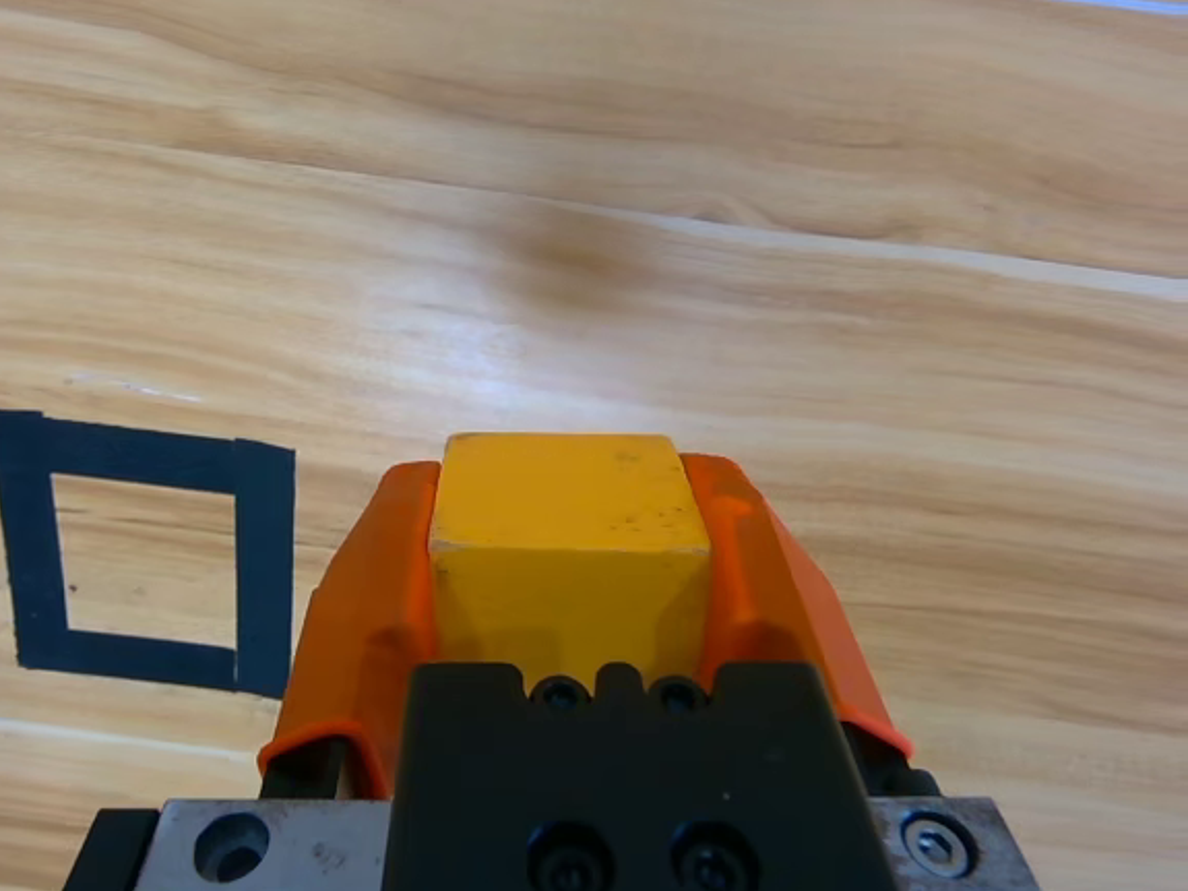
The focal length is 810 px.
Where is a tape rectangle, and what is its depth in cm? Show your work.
Pixel: (137, 550)
Edges: (4, 536), (291, 571)
Span in the image = sqrt((291 - 4)^2 + (571 - 536)^2) = 289 px
Actual span: about 10.0 cm
Distance = focal length * actual span / span in the image = 810 * 10.0 / 289 = 28.0 cm
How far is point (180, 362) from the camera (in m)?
0.251
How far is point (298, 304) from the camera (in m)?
0.242
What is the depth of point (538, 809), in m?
0.068
